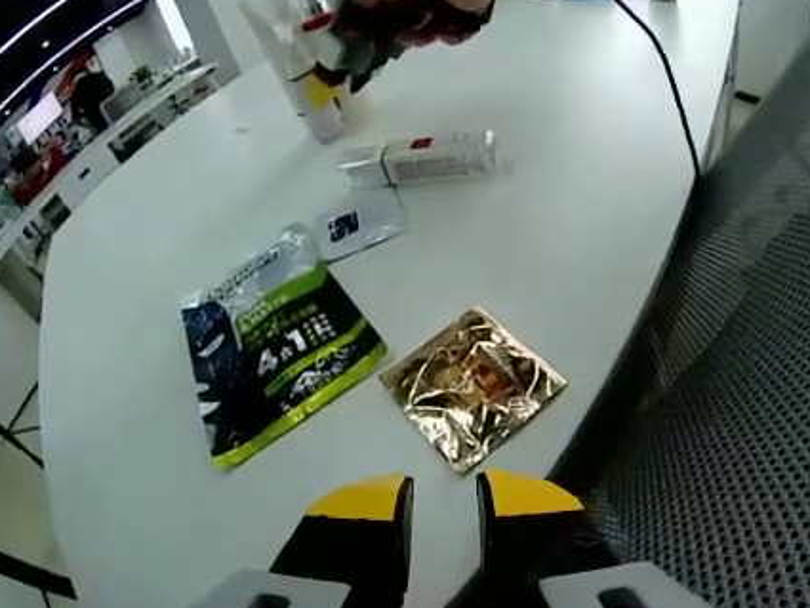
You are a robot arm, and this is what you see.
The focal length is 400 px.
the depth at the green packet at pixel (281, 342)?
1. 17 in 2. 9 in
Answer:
2
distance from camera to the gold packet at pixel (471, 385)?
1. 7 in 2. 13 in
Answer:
1
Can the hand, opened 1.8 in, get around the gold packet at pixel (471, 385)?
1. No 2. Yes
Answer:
1
